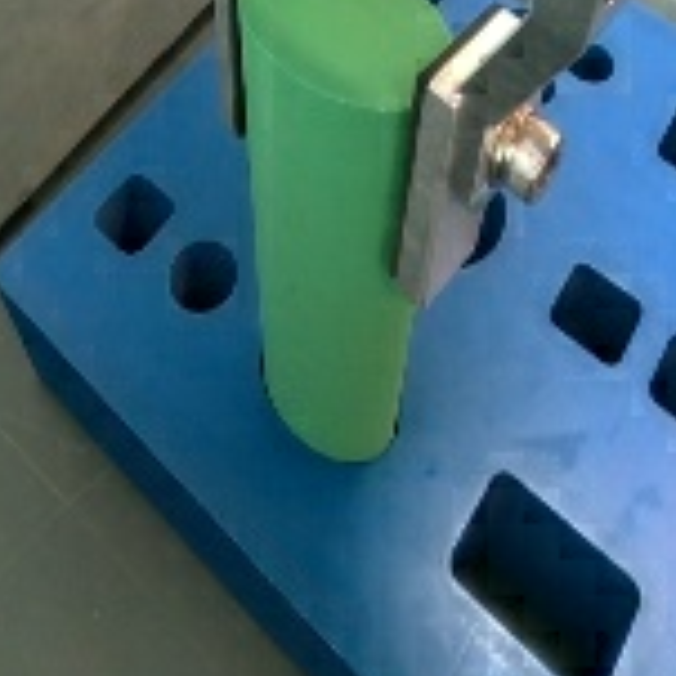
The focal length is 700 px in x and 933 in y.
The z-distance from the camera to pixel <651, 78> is 0.270 m.
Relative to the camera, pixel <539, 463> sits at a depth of 0.204 m.
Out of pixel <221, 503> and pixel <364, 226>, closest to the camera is pixel <364, 226>.
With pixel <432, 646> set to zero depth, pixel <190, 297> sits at 0.062 m.
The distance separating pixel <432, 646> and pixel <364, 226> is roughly 0.089 m.
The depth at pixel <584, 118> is 0.261 m.
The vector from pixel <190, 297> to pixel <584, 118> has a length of 0.152 m.
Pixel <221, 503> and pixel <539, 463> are 0.091 m apart.
